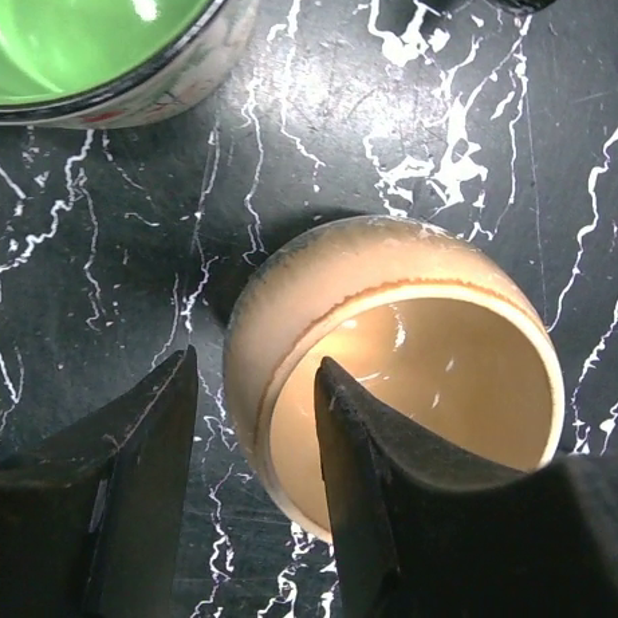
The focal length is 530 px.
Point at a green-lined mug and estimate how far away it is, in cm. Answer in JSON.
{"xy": [74, 51], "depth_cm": 18.5}
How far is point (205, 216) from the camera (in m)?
0.209
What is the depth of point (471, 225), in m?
0.215
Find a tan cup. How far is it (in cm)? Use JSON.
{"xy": [390, 296], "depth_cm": 12.8}
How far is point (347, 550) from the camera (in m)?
0.090
